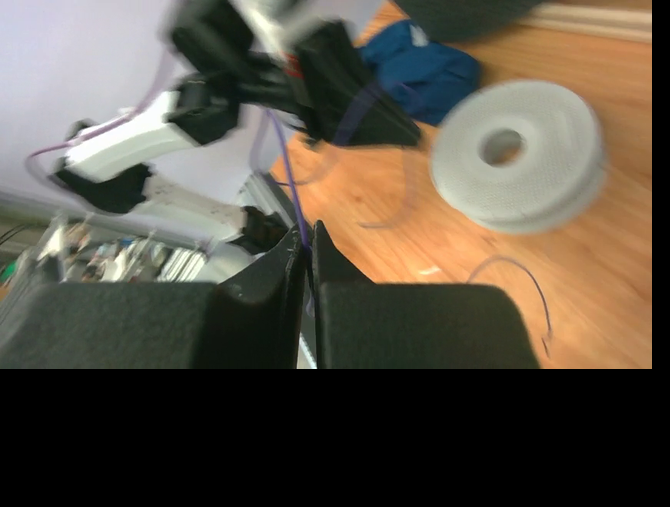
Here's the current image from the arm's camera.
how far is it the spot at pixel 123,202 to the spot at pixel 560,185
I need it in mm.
Around 583 mm

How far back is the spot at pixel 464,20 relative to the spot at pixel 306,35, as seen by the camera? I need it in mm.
Around 279 mm

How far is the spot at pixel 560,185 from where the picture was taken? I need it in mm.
Around 369 mm

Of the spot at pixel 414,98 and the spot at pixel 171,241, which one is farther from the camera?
The spot at pixel 171,241

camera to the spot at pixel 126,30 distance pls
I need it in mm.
Around 697 mm

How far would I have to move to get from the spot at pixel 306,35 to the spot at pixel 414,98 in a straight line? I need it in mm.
Around 411 mm

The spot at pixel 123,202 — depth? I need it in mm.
Around 495 mm

